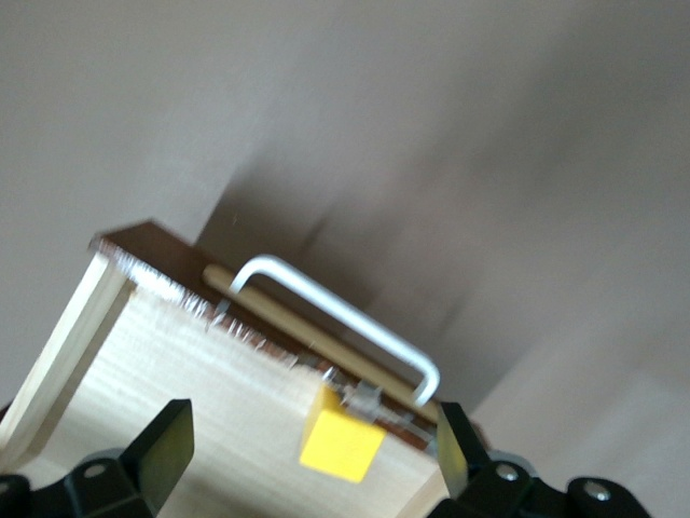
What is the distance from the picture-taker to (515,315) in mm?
438

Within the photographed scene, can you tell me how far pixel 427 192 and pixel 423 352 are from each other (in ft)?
0.568

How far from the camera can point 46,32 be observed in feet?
1.211

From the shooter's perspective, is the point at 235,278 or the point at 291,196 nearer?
the point at 235,278

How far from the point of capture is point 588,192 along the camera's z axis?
0.398m

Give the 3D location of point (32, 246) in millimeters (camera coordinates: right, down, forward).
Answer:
(-328, -15, 431)

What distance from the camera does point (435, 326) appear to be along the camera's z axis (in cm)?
44.4

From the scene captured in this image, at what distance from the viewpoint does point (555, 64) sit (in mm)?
365

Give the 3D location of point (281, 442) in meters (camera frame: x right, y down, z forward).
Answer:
(-0.057, 0.157, 0.358)

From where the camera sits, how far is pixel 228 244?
0.423m

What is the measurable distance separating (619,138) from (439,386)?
1.003 ft

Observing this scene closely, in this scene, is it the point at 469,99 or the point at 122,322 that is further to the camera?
the point at 469,99

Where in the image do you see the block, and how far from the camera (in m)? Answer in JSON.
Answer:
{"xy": [341, 446], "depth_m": 0.300}

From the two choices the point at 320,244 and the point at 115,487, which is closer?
the point at 115,487

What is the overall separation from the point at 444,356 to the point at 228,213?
27.4 centimetres

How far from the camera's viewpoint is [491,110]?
1.240 feet

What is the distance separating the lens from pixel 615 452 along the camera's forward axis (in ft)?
1.596

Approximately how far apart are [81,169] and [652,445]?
69.1cm
